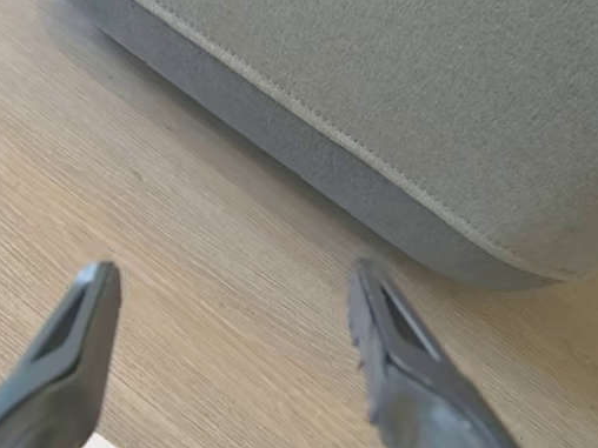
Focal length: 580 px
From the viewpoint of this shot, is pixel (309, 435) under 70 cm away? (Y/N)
Y
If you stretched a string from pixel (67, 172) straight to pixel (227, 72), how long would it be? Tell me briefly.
From pixel (67, 172) to pixel (227, 72) it is 15.0 cm.
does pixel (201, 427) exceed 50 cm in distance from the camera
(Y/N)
N
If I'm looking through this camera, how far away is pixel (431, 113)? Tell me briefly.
From the lens, pixel (431, 113) is about 36.3 cm away.
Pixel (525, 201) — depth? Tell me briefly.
From the viewpoint of this photo, pixel (525, 201) is 37.0 cm away.
